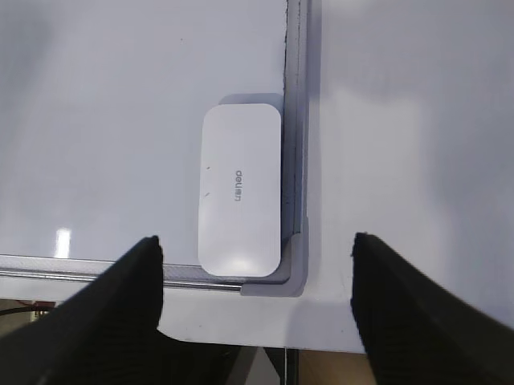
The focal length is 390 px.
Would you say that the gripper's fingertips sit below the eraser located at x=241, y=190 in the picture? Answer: Yes.
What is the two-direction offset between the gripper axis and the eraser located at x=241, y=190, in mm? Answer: The sideways and vertical offset from the gripper's axis to the eraser located at x=241, y=190 is 7 mm left and 55 mm down.
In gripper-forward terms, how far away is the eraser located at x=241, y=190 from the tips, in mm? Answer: The remaining forward travel before the fingers are even with the eraser located at x=241, y=190 is 161 mm.
